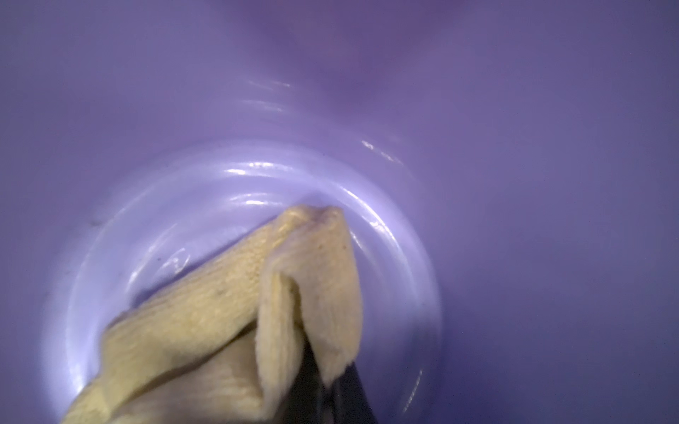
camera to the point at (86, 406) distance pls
about 8.6 centimetres

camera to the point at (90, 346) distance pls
about 9.2 centimetres

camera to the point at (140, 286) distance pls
about 9.6 centimetres

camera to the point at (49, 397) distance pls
about 8.5 centimetres

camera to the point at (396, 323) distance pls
about 12.1 centimetres

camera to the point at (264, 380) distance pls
about 7.3 centimetres

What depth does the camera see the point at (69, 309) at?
about 9.0 centimetres

